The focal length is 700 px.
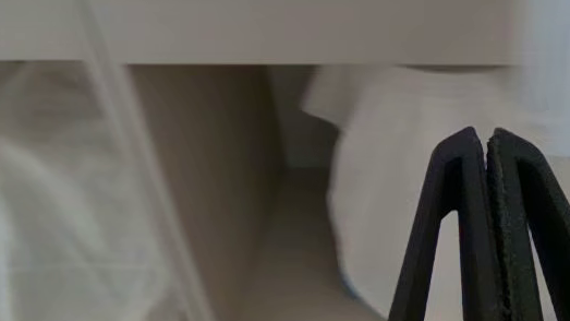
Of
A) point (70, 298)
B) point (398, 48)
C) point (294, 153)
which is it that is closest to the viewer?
point (398, 48)

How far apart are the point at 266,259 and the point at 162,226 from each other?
0.249m

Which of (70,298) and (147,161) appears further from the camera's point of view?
(70,298)

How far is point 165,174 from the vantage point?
0.689 metres

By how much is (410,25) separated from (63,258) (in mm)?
529

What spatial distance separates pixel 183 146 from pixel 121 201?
0.531ft

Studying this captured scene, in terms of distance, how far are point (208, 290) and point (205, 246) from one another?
0.049 metres

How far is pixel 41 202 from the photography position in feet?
2.827

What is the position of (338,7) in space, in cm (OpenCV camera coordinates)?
(4.0, -11.1, 52.5)

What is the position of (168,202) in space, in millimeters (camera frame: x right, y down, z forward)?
(-105, 39, 701)

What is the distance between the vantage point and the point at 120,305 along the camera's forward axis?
870mm

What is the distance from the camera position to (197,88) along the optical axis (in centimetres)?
76.7

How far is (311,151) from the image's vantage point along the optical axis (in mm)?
1088

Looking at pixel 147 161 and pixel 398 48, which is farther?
pixel 147 161

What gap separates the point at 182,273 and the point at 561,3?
598mm

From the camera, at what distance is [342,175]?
0.747 m

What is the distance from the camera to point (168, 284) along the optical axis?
2.812 ft

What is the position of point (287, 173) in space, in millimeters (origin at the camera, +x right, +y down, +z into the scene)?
(7, 18, 1069)

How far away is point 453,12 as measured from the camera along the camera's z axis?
1.669ft

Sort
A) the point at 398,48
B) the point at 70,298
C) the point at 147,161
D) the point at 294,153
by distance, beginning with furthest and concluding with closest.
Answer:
the point at 294,153 → the point at 70,298 → the point at 147,161 → the point at 398,48

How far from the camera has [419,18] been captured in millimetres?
518

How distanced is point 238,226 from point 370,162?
8.89 inches

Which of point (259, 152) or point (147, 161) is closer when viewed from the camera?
point (147, 161)
